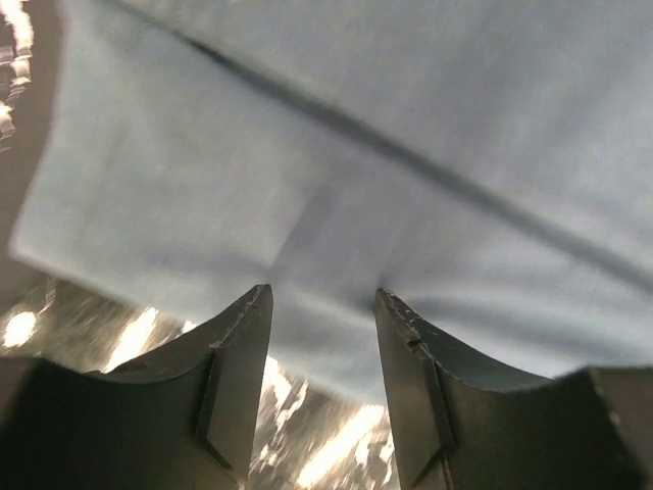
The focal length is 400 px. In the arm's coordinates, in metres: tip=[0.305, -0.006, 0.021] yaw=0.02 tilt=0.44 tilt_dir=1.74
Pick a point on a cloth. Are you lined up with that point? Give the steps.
Cloth: at (187, 188)
Spot straight below the gripper: (325, 286)
Error right in the image ≈ -0.052 m
Error up in the image ≈ 0.038 m
Image right, in the arm's axes = (cos(yaw), sin(yaw)) = (cos(0.02), sin(0.02)) = (1.000, 0.020)
Image up, in the arm's axes = (-sin(yaw), cos(yaw)) = (-0.020, 1.000)
Move = error right · image right + error up · image up = -0.052 · (1.000, 0.020) + 0.038 · (-0.020, 1.000) = (-0.053, 0.037) m
Target = tip + move = (0.305, -0.006) + (-0.053, 0.037) = (0.252, 0.031) m
Distance to move = √((-0.053)² + 0.037²) = 0.065 m
Lined up (within 0.02 m)? 0.065 ≥ 0.02, so no
